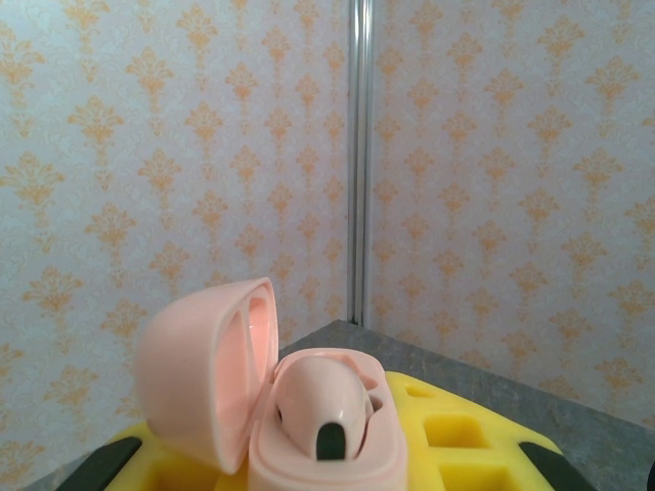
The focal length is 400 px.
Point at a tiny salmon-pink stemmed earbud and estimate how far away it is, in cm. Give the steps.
Pixel: (323, 406)
Edge pixels: (324, 356), (324, 459)
Size in pixels = 459 − 356 = 103 px
Real size ≈ 1.8 cm
Distance from the camera = focal length × real size ÷ size in pixels = 400 × 1.8 ÷ 103 = 7.0 cm
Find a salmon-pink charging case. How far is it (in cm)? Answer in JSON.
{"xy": [217, 396], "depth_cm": 6.8}
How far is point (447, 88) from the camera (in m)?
0.693
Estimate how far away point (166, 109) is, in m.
0.518
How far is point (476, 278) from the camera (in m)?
0.729
